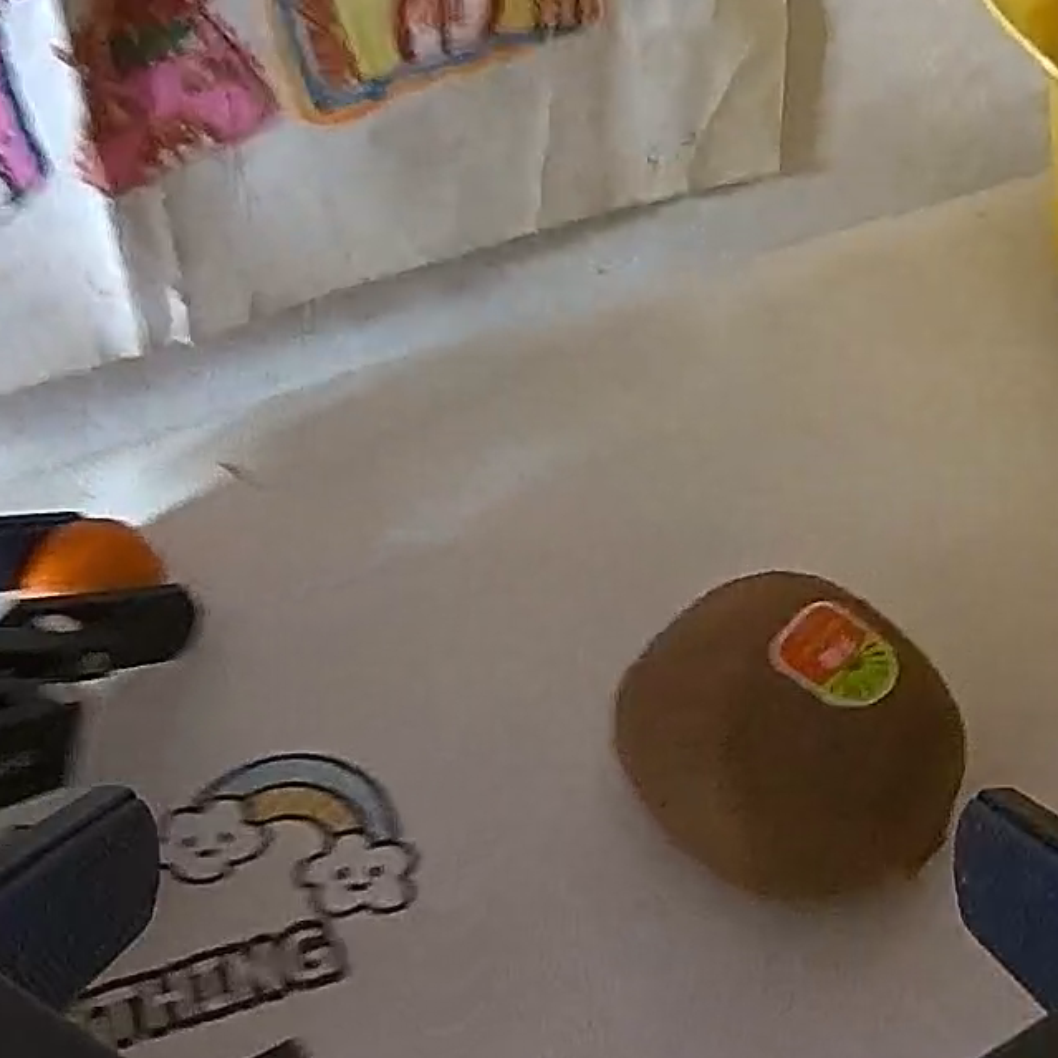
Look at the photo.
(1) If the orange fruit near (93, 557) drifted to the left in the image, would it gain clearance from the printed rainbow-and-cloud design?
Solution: Yes.
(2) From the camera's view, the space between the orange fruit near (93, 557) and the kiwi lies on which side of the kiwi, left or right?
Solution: Left.
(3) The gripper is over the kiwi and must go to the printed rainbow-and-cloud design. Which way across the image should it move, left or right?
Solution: Left.
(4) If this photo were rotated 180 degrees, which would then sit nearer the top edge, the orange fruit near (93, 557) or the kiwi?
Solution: The kiwi.
